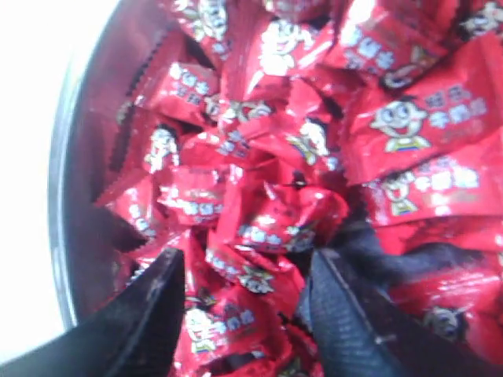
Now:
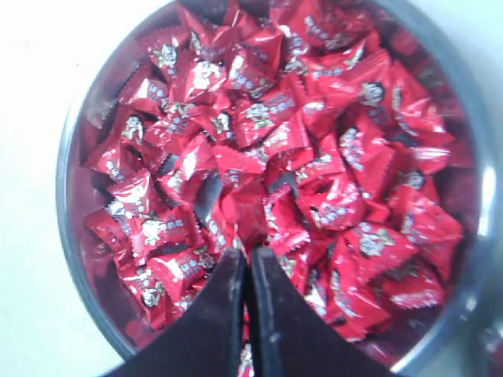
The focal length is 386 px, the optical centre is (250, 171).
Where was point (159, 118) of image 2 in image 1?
[204, 130]
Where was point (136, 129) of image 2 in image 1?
[167, 151]
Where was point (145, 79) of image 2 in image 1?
[175, 64]
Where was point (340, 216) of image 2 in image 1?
out of view
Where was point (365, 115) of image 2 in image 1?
out of view
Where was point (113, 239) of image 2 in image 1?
hidden
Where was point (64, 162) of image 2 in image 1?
[58, 211]
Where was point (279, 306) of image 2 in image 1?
on the gripper
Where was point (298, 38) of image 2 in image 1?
out of view
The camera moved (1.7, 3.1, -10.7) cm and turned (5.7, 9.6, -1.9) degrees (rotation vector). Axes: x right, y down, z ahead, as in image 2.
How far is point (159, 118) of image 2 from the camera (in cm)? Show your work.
In image 1: (204, 130)
Lens distortion: small
Without the rotation = (204, 130) rotated by (-5.7, -9.6, 1.9) degrees = (138, 165)
Shift in y = 165 - 118 = 47 px
Pixels from centre = 165 - 171 = -6 px
Depth = (focal length * move down - pixels from centre * move ahead) / shift = (386 * 3.1 - (-6) * (-10.7)) / 47 = (1196.6 - 64.2) / 47 = 1132.4 / 47 = 24.1 cm
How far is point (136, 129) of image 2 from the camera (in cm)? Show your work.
In image 1: (167, 151)
Lens distortion: small
Without the rotation = (167, 151) rotated by (-5.7, -9.6, 1.9) degrees = (96, 185)
Shift in y = 185 - 129 = 56 px
Pixels from centre = 185 - 171 = 14 px
Depth = (focal length * move down - pixels from centre * move ahead) / shift = (386 * 3.1 - 14 * (-10.7)) / 56 = (1196.6 - (-149.8)) / 56 = 1346.4 / 56 = 24.0 cm
